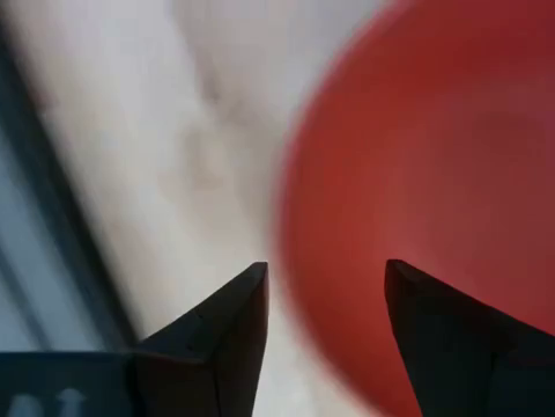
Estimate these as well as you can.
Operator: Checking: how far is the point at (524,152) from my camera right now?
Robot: Somewhere near 14.6 cm.
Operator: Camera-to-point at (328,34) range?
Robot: Estimated at 16.0 cm.
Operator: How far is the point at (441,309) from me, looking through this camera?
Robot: The point at (441,309) sits about 7.2 cm away.
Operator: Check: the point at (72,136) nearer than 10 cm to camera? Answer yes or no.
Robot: no
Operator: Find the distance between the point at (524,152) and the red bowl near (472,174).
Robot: Approximately 2.1 cm.
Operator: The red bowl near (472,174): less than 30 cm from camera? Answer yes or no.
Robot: yes
